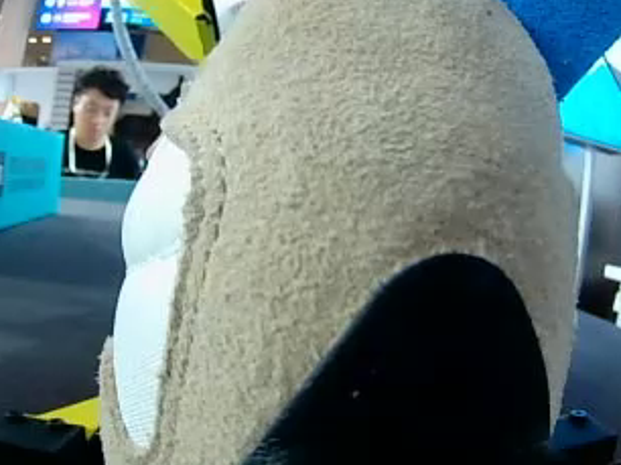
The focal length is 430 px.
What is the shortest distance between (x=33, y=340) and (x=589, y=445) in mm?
233

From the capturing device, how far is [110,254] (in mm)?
413

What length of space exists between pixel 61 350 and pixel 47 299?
0.09m

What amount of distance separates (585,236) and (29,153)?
6.969 ft

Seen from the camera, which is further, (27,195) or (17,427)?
(27,195)

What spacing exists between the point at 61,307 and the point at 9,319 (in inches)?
1.65

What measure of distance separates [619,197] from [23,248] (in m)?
2.29

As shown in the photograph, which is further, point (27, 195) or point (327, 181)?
point (27, 195)

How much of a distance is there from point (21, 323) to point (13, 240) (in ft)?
0.84

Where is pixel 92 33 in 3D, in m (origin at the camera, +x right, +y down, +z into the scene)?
(-3.176, -2.915, 5.219)

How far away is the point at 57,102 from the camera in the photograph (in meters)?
5.14

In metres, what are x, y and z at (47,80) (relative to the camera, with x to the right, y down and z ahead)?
(-3.748, -2.183, 5.042)

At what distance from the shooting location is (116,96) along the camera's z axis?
55.76 inches

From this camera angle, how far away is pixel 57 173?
0.64 meters

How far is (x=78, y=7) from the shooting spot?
16.518 feet

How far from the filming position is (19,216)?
494 mm

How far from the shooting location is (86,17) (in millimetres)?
5114

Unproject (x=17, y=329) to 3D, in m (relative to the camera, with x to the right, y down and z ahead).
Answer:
(-0.160, 0.054, 0.192)

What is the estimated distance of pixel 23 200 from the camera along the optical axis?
502 mm

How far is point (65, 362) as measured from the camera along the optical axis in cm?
17.2
